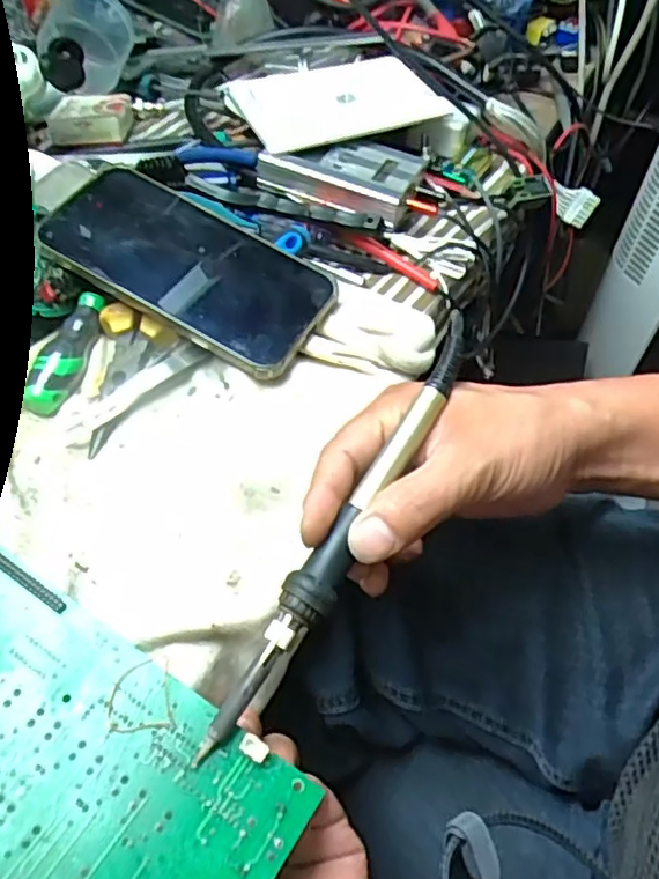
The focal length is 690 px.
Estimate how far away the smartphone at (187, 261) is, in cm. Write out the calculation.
Opposite edges: (66, 198), (309, 335)
Real size across the view ≈ 15.6 cm
Size in pixels = √((309 - 66)² + (335 - 198)²) = 279 px
Distance from the camera = focal length · real size / size in pixels = 690 · 15.6 / 279 = 38.6 cm
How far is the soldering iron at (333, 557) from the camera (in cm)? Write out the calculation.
Opposite edges: (456, 308), (199, 763)
Real size across the view ≈ 22.5 cm
Size in pixels = √((456 - 199)² + (763 - 308)²) = 523 px
Distance from the camera = focal length · real size / size in pixels = 690 · 22.5 / 523 = 29.7 cm
